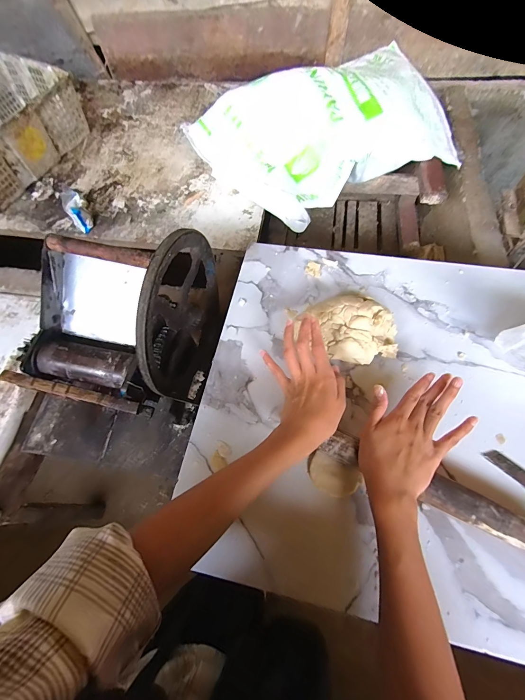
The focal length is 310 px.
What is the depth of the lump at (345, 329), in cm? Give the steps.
Opposite edges: (294, 331), (396, 331)
Actual size ~ 14.5 cm
Size in pixels = 396 - 294 = 102 px
Depth = focal length * actual size / size in pixels = 310 * 14.5 / 102 = 44.1 cm
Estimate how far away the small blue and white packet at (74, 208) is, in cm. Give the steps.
Opposite edges: (62, 190), (91, 231)
Actual size ~ 14.0 cm
Size in pixels = sqrt((91 - 62)**2 + (231 - 190)**2) = 50 px
Depth = focal length * actual size / size in pixels = 310 * 14.0 / 50 = 86.8 cm
